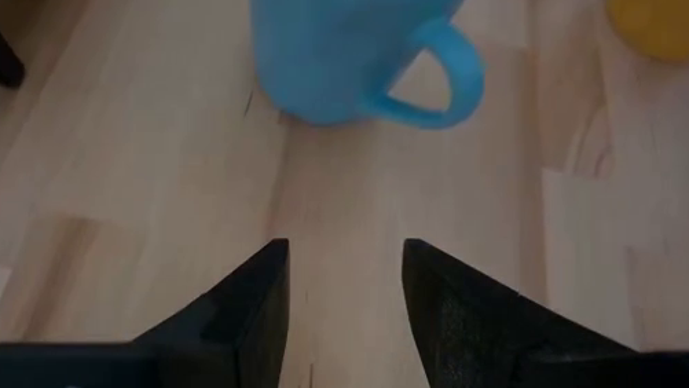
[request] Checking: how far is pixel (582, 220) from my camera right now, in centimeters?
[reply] Approximately 24.2 centimeters.
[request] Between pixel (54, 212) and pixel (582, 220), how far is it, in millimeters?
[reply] Approximately 253 millimeters.
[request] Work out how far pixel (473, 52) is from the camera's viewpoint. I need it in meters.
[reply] Approximately 0.148 meters.
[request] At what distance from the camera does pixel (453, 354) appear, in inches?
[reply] Approximately 3.2 inches.
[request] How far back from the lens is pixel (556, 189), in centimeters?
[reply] Approximately 24.5 centimeters.
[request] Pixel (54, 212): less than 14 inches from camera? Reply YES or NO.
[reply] YES.
